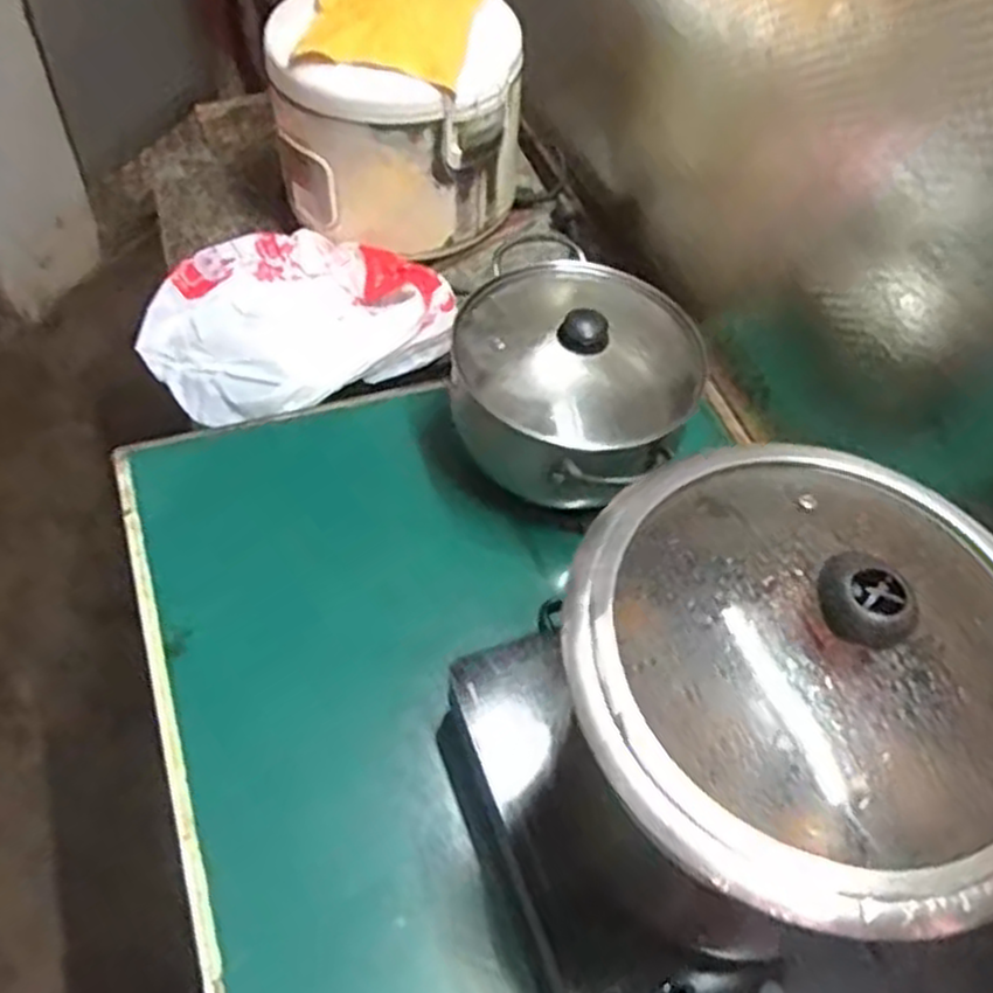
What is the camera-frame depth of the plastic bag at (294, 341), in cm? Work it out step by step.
Opposite edges: (146, 367), (436, 272)
Actual size parallel to the image plane ≈ 32.1 cm
Size in the image = √((436 − 146)² + (367 − 272)²) = 305 px
Focal length ≈ 920 px
Distance = focal length × actual size / size in the image = 920 × 32.1 / 305 = 96.8 cm
